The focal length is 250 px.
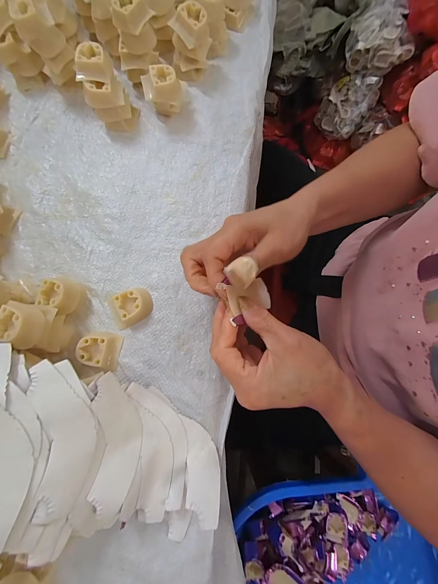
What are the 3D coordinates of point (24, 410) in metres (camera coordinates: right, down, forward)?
(-0.148, 0.090, 0.187)

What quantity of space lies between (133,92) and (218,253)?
32.0cm

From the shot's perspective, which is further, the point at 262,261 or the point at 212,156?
the point at 212,156

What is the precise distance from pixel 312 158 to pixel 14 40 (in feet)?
3.57

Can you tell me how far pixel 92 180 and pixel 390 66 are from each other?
1122 millimetres

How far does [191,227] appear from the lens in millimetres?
299

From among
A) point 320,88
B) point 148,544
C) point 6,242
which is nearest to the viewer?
point 148,544

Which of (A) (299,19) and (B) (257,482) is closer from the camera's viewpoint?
(B) (257,482)

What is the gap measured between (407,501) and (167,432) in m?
0.21

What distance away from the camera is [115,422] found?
214mm

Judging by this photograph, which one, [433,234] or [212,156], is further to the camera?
[212,156]

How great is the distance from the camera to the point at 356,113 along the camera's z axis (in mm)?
945

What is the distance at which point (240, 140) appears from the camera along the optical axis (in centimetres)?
32.4

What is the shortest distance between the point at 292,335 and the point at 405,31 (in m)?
1.19

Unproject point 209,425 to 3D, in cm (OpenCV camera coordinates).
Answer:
(-1.0, 13.6, 25.2)

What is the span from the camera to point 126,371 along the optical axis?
0.869ft

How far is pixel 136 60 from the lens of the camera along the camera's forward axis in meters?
0.31

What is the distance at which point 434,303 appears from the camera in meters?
0.21

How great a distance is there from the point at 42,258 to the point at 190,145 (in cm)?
23.3

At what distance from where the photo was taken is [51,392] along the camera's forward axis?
0.632ft

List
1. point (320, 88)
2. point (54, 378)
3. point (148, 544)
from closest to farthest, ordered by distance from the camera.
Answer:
1. point (54, 378)
2. point (148, 544)
3. point (320, 88)

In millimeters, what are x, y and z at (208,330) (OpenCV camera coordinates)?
(-12, 42, 271)

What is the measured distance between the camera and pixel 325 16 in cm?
84.0
